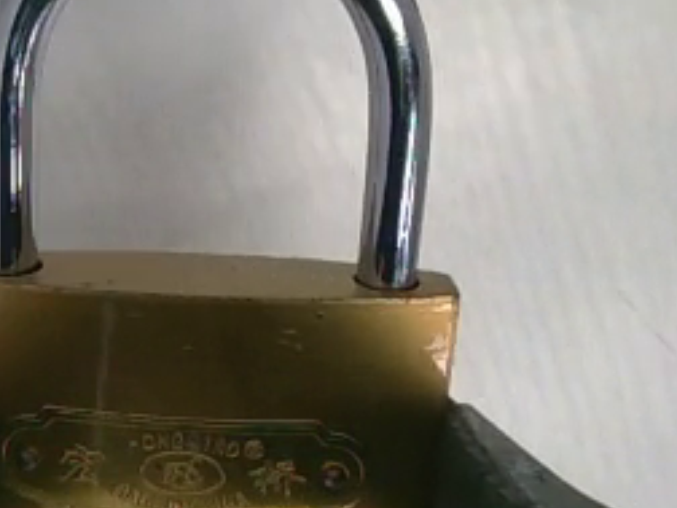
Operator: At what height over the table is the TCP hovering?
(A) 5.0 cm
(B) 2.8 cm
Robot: (A) 5.0 cm
